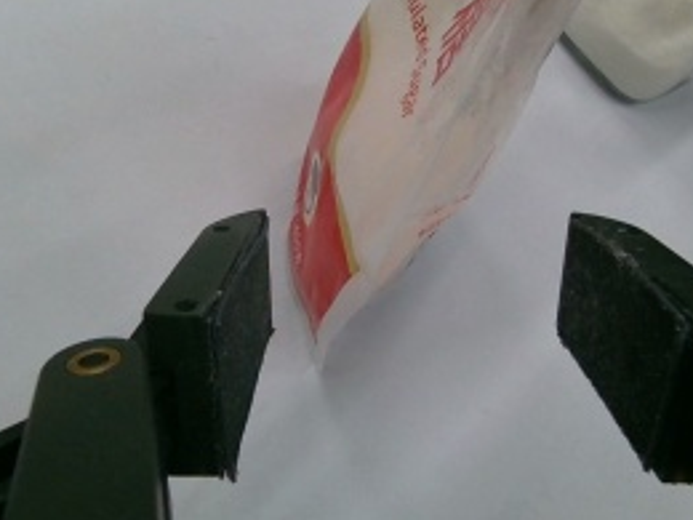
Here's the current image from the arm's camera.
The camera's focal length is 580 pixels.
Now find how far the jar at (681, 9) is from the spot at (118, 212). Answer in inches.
Approximately 9.2 in.

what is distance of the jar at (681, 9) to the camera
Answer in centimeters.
Approximately 23.3 cm.

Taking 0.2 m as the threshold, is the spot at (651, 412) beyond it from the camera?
No

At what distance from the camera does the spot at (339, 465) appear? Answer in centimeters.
Approximately 17.2 cm.

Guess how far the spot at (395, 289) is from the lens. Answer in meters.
I'd estimate 0.203 m.

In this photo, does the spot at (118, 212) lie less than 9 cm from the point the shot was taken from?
No

